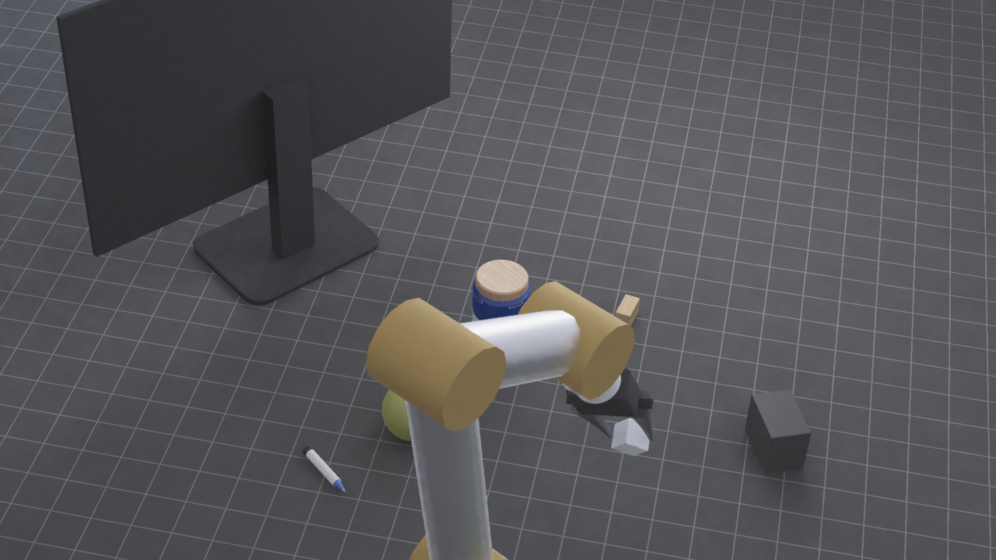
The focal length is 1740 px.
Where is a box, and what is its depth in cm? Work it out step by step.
Pixel: (777, 432)
Edge pixels: (761, 393), (794, 469)
Size in the image = √((794 − 761)² + (469 − 393)²) = 83 px
Physical size ≈ 10.1 cm
Depth = focal length × physical size ÷ size in the image = 1740 × 10.1 ÷ 83 = 211.7 cm
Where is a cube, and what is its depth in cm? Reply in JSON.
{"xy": [629, 438], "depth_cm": 199.1}
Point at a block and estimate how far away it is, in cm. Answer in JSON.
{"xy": [628, 309], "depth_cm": 232.1}
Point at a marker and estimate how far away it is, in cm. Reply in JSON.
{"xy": [323, 467], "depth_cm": 210.9}
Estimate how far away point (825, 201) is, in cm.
255.3
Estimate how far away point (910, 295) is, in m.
2.403
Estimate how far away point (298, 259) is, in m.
2.397
